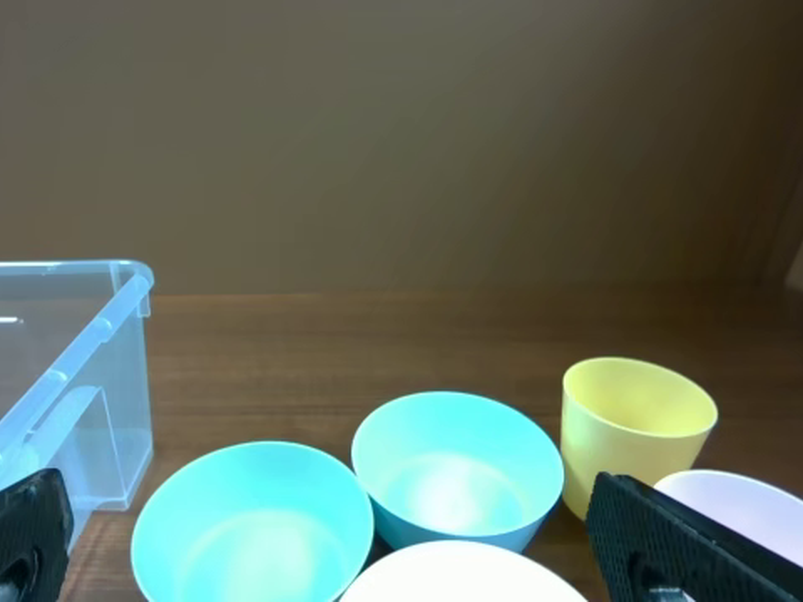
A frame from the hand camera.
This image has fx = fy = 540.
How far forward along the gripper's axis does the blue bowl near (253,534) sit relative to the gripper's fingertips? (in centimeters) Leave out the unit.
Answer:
15.8
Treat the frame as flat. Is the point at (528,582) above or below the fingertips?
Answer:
below
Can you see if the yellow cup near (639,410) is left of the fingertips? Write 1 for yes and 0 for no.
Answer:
0
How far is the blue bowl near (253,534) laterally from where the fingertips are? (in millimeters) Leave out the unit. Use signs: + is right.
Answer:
-53
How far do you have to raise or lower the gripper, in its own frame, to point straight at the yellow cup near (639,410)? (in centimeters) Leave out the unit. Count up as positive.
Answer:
-13.2
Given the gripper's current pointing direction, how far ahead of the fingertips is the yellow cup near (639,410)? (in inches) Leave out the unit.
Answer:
8.2
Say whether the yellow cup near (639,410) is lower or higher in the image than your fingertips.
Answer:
higher
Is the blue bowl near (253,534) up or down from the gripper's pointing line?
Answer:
down
